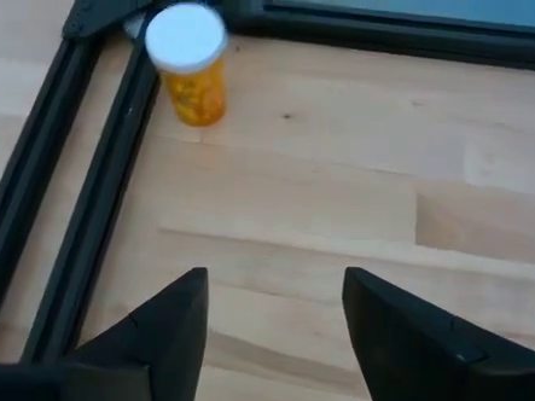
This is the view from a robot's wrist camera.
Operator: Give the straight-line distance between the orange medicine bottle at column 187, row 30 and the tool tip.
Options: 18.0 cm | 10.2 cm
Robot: 18.0 cm
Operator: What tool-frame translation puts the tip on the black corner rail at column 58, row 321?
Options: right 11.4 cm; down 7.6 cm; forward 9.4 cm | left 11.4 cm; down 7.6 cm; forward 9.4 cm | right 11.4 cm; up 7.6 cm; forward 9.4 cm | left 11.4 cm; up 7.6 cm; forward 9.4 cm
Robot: left 11.4 cm; down 7.6 cm; forward 9.4 cm
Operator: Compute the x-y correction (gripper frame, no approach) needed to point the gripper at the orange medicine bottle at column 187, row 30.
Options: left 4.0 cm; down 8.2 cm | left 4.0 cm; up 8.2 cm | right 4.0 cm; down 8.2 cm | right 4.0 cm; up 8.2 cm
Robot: left 4.0 cm; up 8.2 cm
